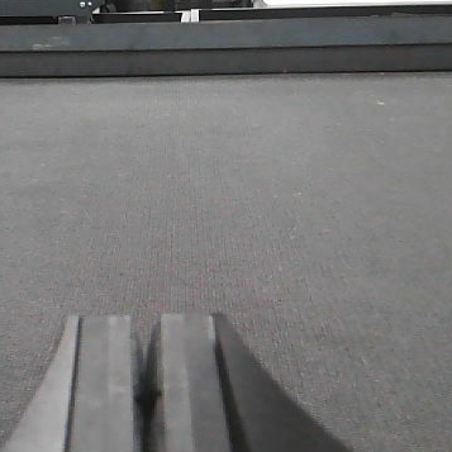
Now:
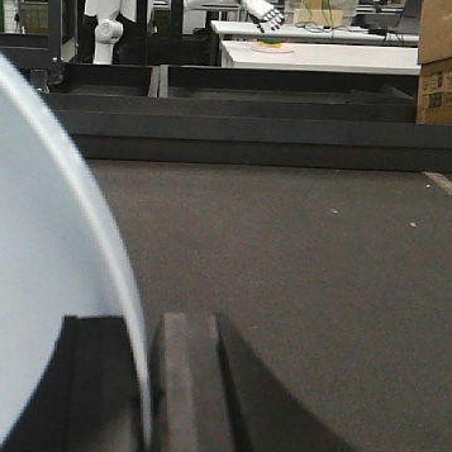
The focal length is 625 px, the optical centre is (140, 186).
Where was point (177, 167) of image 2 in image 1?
[212, 78]
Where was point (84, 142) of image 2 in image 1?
[114, 59]
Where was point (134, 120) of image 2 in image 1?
[165, 32]
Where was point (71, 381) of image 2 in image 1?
on the gripper
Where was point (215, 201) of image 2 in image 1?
[253, 102]
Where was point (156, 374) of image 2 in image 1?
on the gripper
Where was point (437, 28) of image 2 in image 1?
out of view
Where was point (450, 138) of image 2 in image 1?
out of view
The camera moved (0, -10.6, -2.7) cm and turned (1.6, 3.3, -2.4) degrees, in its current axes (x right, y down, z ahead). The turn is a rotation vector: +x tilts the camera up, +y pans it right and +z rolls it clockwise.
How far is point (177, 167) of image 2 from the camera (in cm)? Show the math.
Match in image 1: (212, 78)
Lens distortion: small
With the camera's turn undone = (212, 78) rotated by (-1.6, -3.3, 2.4) degrees = (180, 99)
Parallax in y = 99 - 167 = -68 px
Pixels from centre = 99 - 186 = -87 px
Depth = (focal length * move down - pixels from centre * move ahead) / parallax = (625 * (-10.6) - (-87) * (-2.7)) / (-68) = (-6625 - 234.9) / (-68) = -6859.9 / (-68) = 100.9 cm
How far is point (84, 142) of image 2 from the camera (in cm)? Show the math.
Match in image 1: (114, 59)
Lens distortion: small
With the camera's turn undone = (114, 59) rotated by (-1.6, -3.3, 2.4) degrees = (83, 75)
Parallax in y = 75 - 142 = -67 px
Pixels from centre = 75 - 186 = -111 px
Depth = (focal length * move down - pixels from centre * move ahead) / parallax = (625 * (-10.6) - (-111) * (-2.7)) / (-67) = (-6625 - 299.7) / (-67) = -6924.7 / (-67) = 103.4 cm
